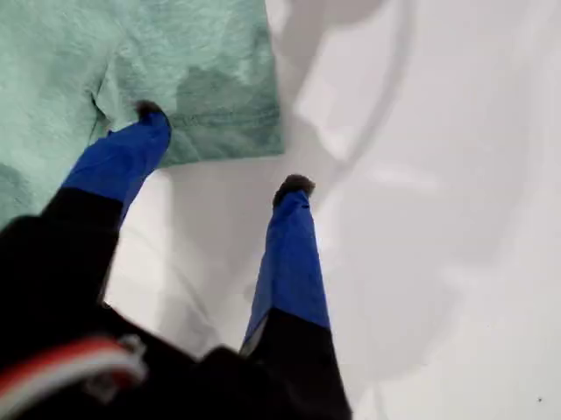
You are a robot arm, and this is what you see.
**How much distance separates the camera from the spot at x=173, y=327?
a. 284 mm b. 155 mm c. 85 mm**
a.

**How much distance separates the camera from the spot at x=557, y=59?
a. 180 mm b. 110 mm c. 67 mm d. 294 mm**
a.

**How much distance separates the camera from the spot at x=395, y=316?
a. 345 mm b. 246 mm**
b.

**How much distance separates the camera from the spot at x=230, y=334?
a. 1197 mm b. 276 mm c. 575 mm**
b.

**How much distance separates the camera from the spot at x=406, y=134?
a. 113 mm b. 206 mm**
b.

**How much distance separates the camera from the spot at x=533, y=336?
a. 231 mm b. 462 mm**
a.

